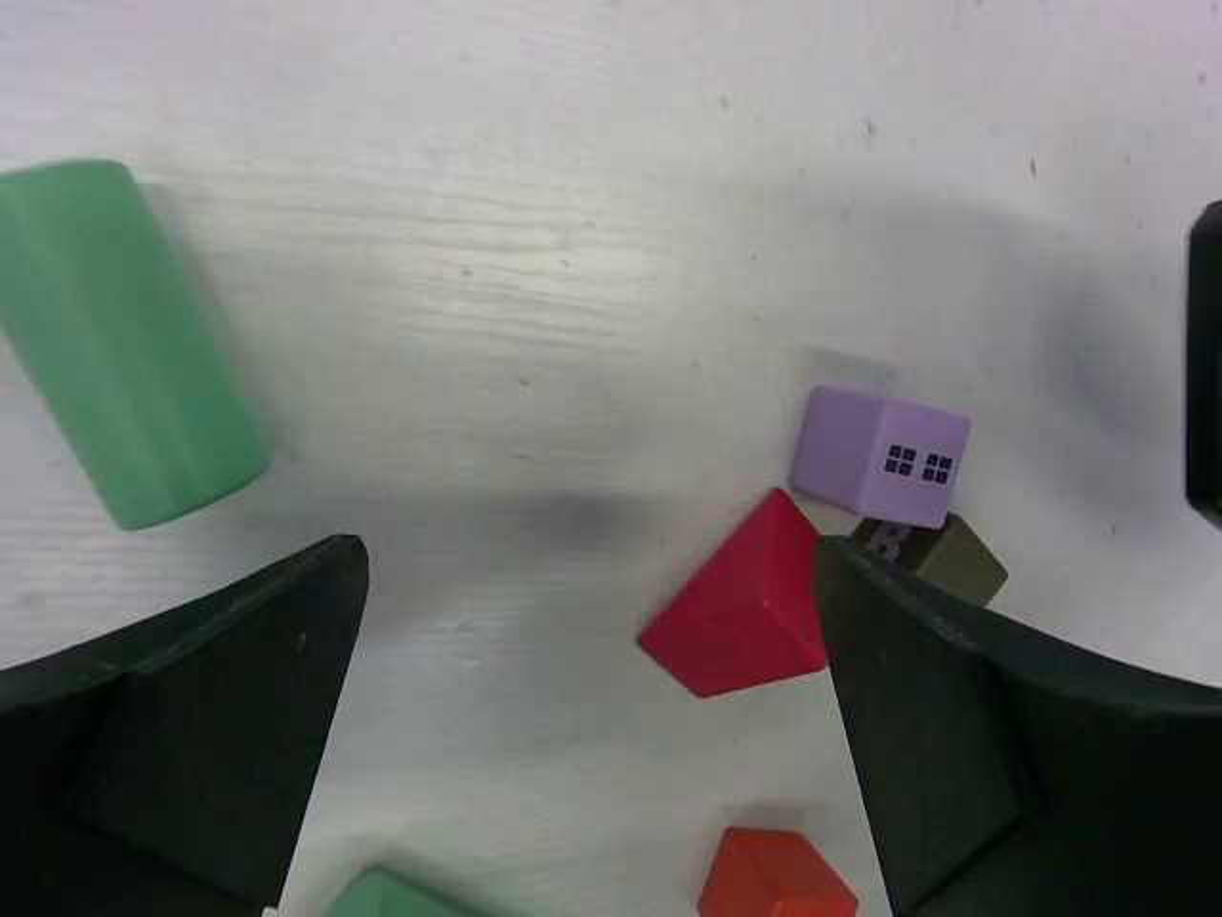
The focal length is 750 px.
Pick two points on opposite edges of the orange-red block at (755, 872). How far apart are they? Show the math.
Physical size: about 3.8 cm
Opposite edges: (709, 872), (835, 872)
Size in pixels = 835 - 709 = 126 px
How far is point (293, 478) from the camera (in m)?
0.162
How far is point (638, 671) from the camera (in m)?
0.204
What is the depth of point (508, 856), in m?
0.200
